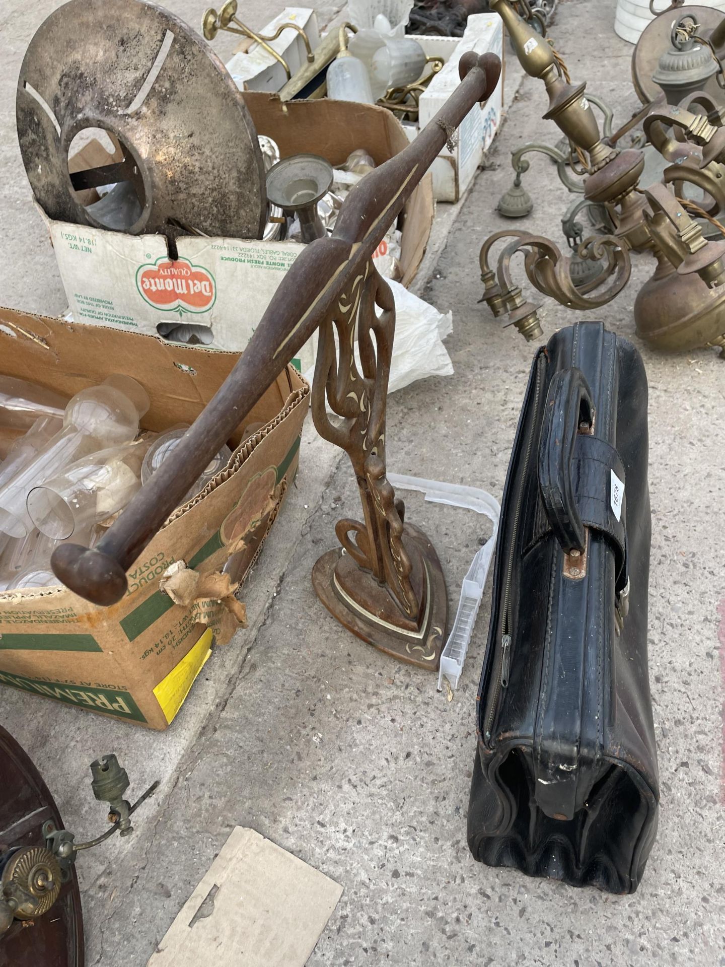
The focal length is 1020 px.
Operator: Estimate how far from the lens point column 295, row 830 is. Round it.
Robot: 0.94 m
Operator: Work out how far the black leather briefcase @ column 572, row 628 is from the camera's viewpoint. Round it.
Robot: 0.79 m
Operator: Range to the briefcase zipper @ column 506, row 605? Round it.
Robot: 0.87 m
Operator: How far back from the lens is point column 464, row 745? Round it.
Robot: 0.98 m
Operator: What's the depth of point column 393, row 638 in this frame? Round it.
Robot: 1.04 m
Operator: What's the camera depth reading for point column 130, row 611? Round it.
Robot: 0.88 m
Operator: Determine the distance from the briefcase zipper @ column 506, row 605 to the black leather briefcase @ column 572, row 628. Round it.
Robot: 0.09 m
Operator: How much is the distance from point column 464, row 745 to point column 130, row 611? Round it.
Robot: 0.34 m
